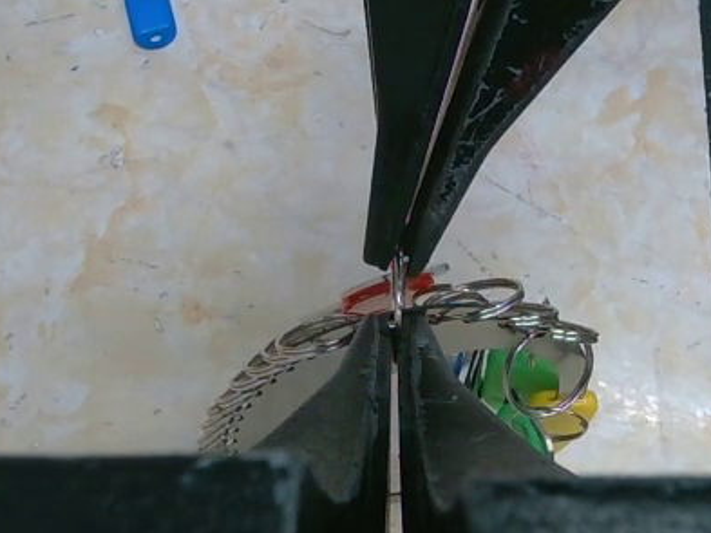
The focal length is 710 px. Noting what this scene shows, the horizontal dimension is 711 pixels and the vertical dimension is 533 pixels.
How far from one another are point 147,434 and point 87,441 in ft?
0.070

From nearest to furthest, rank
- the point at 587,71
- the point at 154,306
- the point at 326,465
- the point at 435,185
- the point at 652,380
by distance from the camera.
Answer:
the point at 326,465
the point at 435,185
the point at 652,380
the point at 154,306
the point at 587,71

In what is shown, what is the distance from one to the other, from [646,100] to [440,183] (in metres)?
0.243

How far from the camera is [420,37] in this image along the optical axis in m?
0.108

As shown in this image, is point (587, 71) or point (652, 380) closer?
point (652, 380)

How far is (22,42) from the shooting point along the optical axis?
35.8 centimetres

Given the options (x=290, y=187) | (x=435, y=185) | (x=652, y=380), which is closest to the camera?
(x=435, y=185)

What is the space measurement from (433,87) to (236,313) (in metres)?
0.186

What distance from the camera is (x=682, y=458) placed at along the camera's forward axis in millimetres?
250

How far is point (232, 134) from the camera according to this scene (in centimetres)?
32.6

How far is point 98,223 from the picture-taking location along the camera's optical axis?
0.306 meters

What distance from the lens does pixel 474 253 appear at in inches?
11.49

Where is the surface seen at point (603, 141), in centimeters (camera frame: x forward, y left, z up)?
(31.6, -11.4, 5.7)

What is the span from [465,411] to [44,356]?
0.226 m

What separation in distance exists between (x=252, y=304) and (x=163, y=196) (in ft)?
0.221

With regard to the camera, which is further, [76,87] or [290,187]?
[76,87]

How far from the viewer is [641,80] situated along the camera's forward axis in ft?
1.092

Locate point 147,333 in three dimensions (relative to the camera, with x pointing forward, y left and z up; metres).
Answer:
(0.281, 0.081, -0.026)

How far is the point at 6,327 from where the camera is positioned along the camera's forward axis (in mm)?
284

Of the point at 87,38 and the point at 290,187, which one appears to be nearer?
the point at 290,187

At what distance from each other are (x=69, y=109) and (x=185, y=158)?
0.065 metres

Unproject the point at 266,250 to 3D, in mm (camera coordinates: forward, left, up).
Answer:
(296, 36, 7)

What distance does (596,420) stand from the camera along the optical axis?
258 mm
